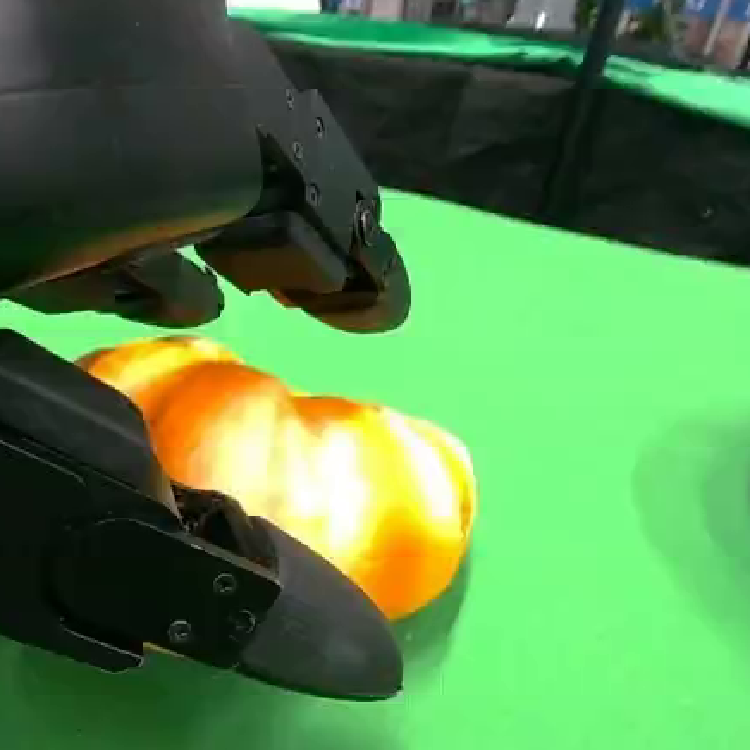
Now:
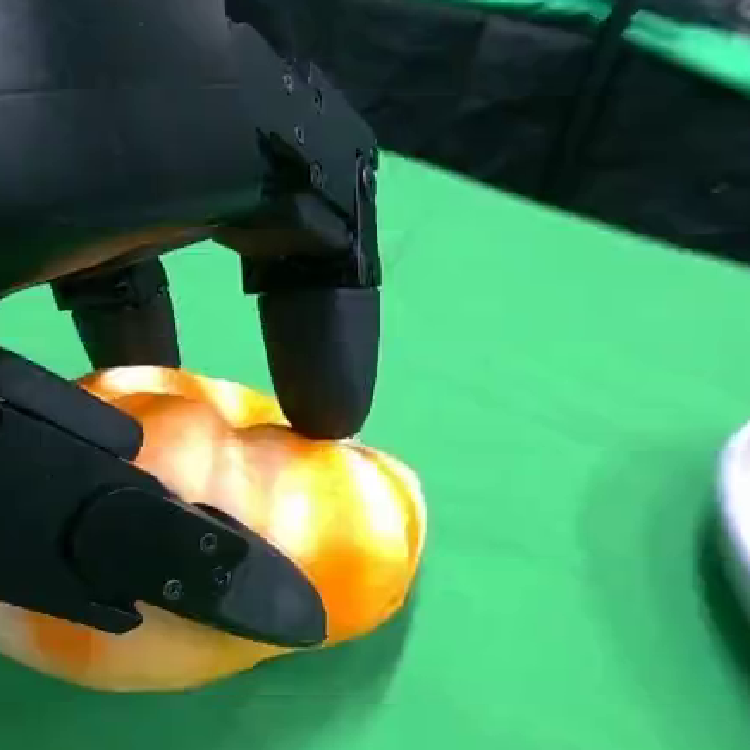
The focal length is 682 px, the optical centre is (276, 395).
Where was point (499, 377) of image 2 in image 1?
[530, 368]
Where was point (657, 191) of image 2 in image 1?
[650, 218]
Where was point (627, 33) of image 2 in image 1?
[603, 73]
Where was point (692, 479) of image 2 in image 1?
[736, 447]
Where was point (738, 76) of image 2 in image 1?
[715, 105]
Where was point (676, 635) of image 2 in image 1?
out of view
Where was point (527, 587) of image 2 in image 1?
[591, 545]
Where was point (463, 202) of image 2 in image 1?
[468, 227]
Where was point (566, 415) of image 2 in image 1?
[601, 397]
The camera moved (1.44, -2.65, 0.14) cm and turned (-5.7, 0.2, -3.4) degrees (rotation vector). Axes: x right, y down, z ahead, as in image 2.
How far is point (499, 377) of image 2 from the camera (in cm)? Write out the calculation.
In image 1: (530, 368)
Lens distortion: small
Corrected for the turn = (530, 368) rotated by (5.7, -0.2, 3.4) degrees = (532, 315)
Parallax in y = 315 - 377 = -62 px
Pixels from centre = 315 - 395 = -80 px
Depth = (focal length · move down - pixels from centre · move ahead) / parallax = (682 · (-2.65) - (-80) · 0.14) / (-62) = (-1807.3 - (-11.2)) / (-62) = -1796.1 / (-62) = 29.0 cm
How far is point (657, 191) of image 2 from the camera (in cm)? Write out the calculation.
In image 1: (650, 218)
Lens distortion: small
Corrected for the turn = (650, 218) rotated by (5.7, -0.2, 3.4) degrees = (670, 167)
Parallax in y = 167 - 191 = -24 px
Pixels from centre = 167 - 395 = -228 px
Depth = (focal length · move down - pixels from centre · move ahead) / parallax = (682 · (-2.65) - (-228) · 0.14) / (-24) = (-1807.3 - (-31.92)) / (-24) = -1775.38 / (-24) = 74.0 cm
